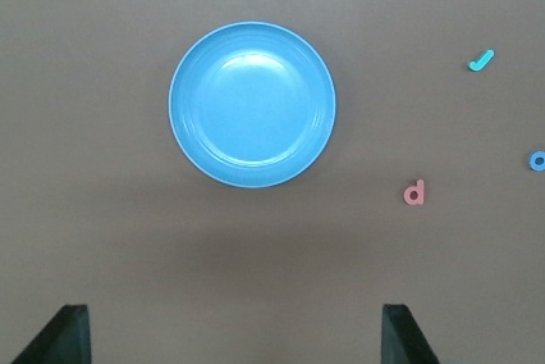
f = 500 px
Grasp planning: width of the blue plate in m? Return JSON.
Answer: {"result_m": 0.196}
